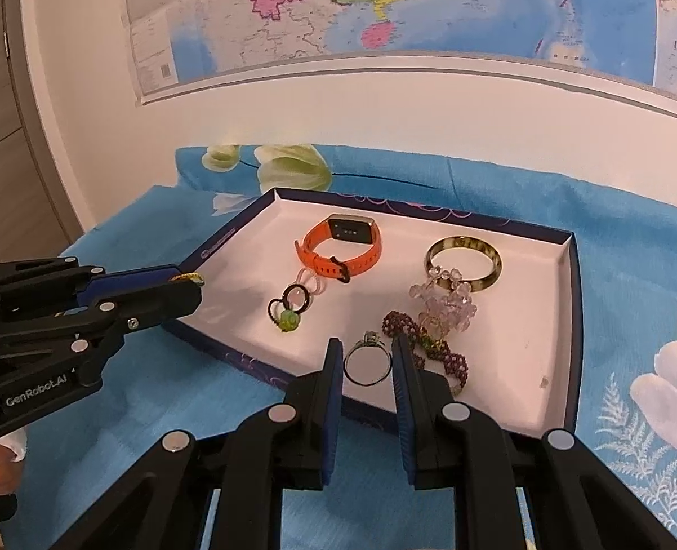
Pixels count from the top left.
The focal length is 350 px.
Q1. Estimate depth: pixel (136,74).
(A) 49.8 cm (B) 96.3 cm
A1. (A) 49.8 cm

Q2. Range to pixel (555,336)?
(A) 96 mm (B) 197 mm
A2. (B) 197 mm

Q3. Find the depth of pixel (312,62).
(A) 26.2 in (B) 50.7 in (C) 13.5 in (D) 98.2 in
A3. (C) 13.5 in

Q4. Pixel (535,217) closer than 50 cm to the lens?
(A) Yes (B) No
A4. (A) Yes

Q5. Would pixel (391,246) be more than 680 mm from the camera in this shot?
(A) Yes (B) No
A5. (B) No

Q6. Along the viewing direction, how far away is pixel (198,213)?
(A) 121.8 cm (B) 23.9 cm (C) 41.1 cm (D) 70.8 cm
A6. (C) 41.1 cm

